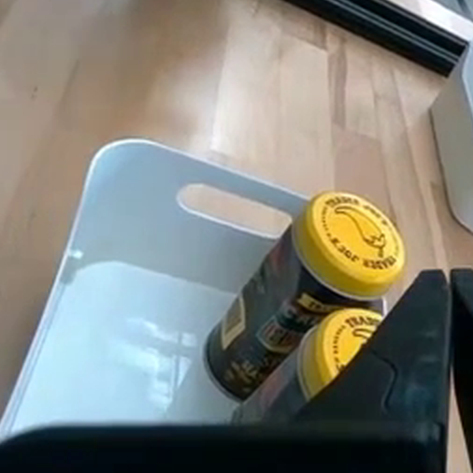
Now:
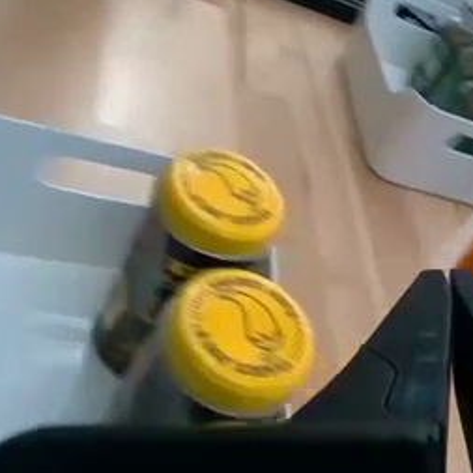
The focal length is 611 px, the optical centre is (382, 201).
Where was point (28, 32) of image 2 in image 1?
[160, 62]
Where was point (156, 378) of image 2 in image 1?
[283, 404]
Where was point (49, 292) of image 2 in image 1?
[169, 307]
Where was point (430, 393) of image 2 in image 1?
on the gripper
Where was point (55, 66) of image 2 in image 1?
[181, 95]
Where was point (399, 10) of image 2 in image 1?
out of view
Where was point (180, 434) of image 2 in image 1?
on the gripper
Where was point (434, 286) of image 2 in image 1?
on the gripper
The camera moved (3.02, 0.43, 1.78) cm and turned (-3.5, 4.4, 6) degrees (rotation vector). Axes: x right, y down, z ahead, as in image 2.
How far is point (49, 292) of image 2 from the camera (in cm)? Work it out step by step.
Match in image 1: (169, 307)
Lens distortion: small
Without the rotation = (169, 307) rotated by (3.5, -4.4, -6) degrees = (128, 296)
Shift in x = 128 - 49 = 79 px
Pixels from centre = 128 - 382 = -254 px
Depth = (focal length * move right - pixels from centre * move ahead) / shift = (611 * 3.02 - (-254) * 1.78) / 79 = (1845.22 - (-452.12)) / 79 = 2297.34 / 79 = 29.1 cm
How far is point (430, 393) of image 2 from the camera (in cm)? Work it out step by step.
Match in image 1: it moves with the camera, so can't triangulate
Estimated depth ~ 6.3 cm
